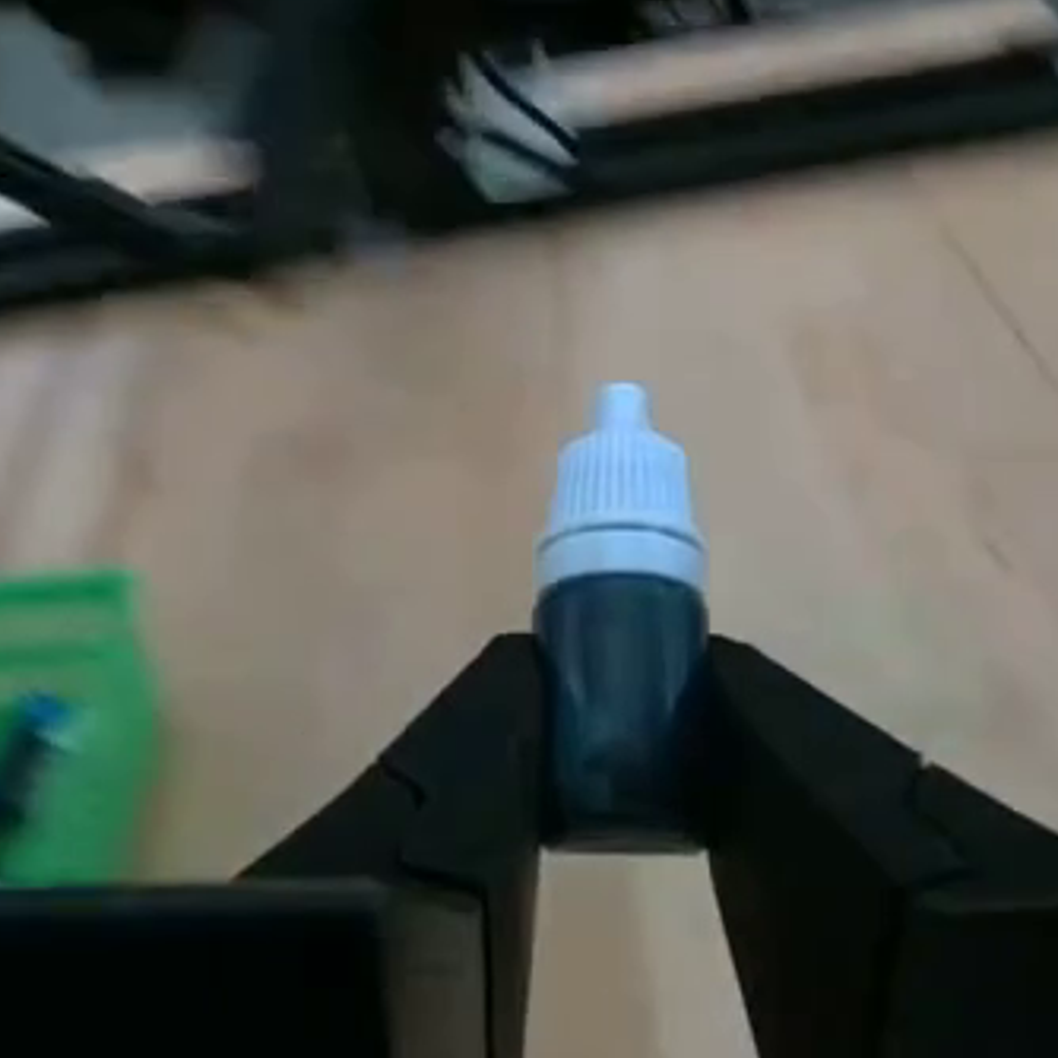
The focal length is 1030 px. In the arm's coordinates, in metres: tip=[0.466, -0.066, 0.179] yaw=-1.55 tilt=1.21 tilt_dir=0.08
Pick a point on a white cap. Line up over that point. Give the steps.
White cap: at (622, 527)
Going straight down, the gripper lands at: (612, 673)
Gap right in the picture ≈ 0.002 m
Gap up in the picture ≈ 0.005 m
Picture right, in the arm's axes = (cos(yaw), sin(yaw)) = (cos(-1.55), sin(-1.55)) = (0.021, -1.000)
Picture up, in the arm's axes = (-sin(yaw), cos(yaw)) = (1.000, 0.021)
Move = gap right · picture right + gap up · picture up = 0.002 · (0.021, -1.000) + 0.005 · (1.000, 0.021) = (0.005, -0.002) m
Target = tip + move = (0.466, -0.066) + (0.005, -0.002) = (0.471, -0.068) m
Distance to move = √(0.005² + (-0.002)²) = 0.005 m
Lined up already (within 0.02 m)? 0.005 < 0.02, so yes
